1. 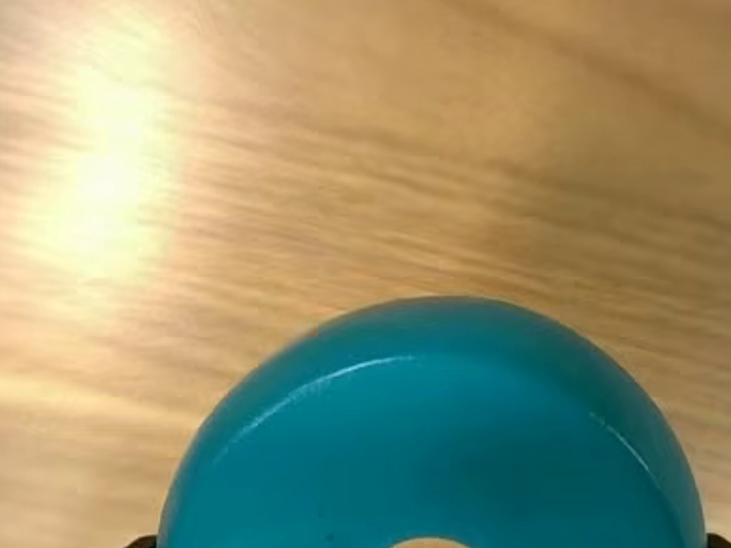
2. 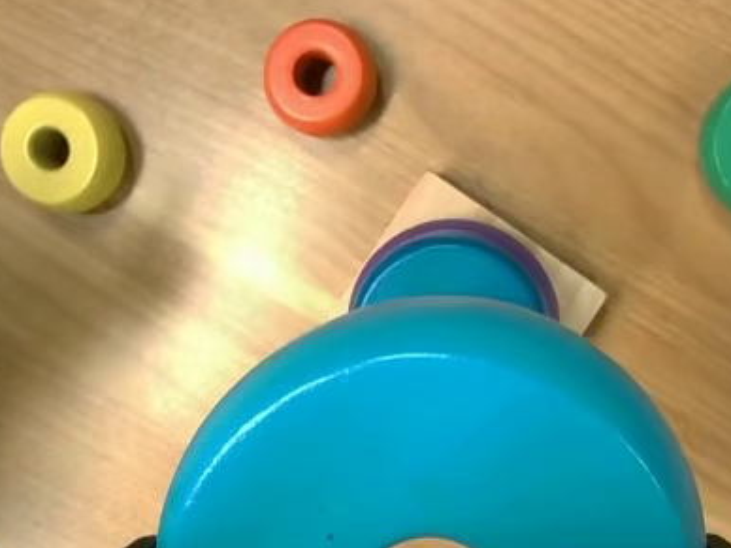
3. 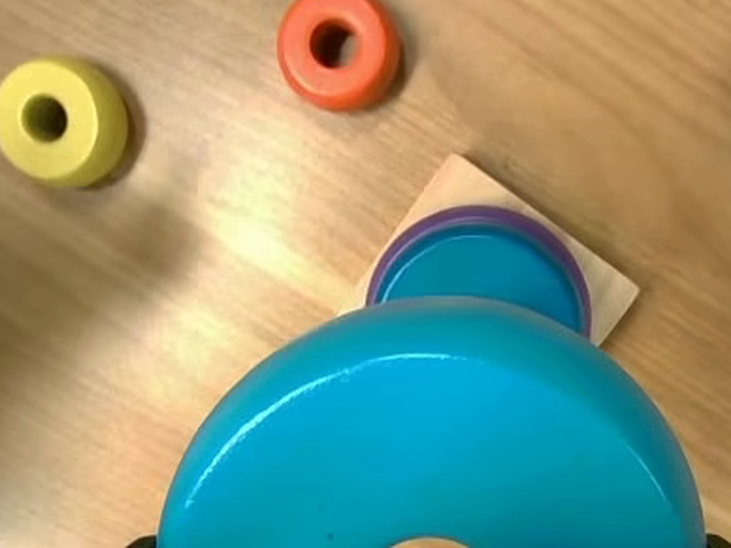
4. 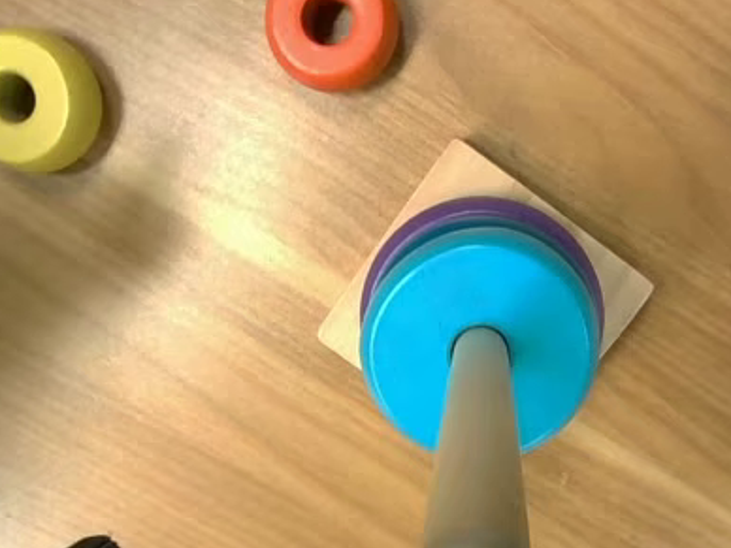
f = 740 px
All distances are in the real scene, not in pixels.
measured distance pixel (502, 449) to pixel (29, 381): 0.24 meters
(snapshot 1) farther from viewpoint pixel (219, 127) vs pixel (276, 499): pixel (219, 127)
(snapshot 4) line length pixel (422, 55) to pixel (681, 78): 0.09 meters
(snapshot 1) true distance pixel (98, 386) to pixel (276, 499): 0.12 meters
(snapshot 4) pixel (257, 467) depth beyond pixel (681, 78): 0.05 meters
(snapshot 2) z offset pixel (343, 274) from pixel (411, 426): 0.23 meters
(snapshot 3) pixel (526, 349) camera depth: 0.07 meters
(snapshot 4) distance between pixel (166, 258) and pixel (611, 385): 0.17 meters
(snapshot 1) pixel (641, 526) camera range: 0.07 meters
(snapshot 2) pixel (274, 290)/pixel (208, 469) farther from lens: pixel (274, 290)
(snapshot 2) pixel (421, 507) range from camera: 0.07 meters
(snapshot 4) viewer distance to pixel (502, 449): 0.12 meters
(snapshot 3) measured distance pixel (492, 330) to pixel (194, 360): 0.25 meters
